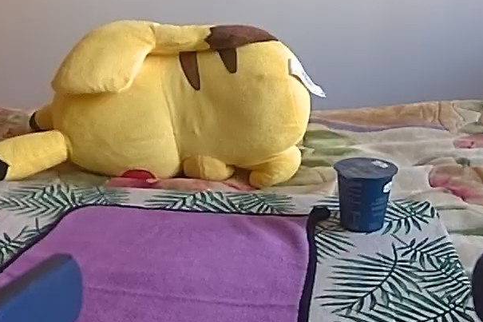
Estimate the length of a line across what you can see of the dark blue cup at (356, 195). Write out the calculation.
Physical size ≈ 5.3 cm
Edges: (338, 195), (389, 195)
Apparent size = 389 - 338 = 51 px
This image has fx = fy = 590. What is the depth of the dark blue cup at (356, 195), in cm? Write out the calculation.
Depth = focal length · physical size / apparent size = 590 · 5.3 / 51 = 61.3 cm
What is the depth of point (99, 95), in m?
0.76
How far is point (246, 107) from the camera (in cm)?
77.5
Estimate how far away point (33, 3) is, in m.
1.78
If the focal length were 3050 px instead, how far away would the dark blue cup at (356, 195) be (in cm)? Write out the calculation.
Depth = focal length · physical size / apparent size = 3050 · 5.3 / 51 = 317.0 cm
